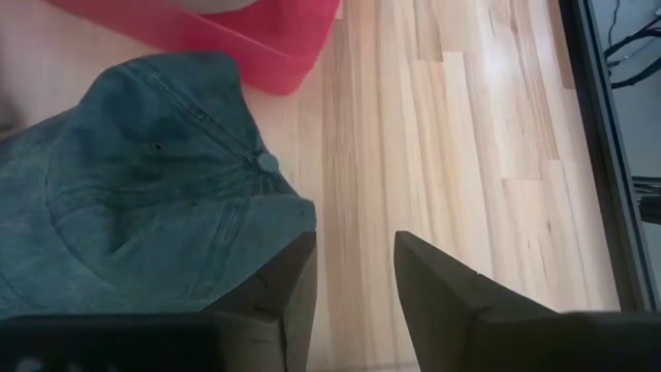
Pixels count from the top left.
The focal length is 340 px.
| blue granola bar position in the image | Not in the image |
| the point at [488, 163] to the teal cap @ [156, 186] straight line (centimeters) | 27 |
